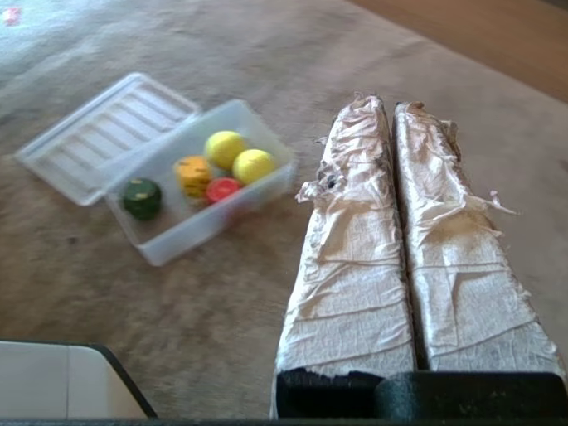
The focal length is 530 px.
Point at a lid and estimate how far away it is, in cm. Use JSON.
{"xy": [80, 152], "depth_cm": 93.9}
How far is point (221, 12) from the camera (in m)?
1.223
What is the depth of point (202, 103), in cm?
103.0
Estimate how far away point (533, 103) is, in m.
1.059
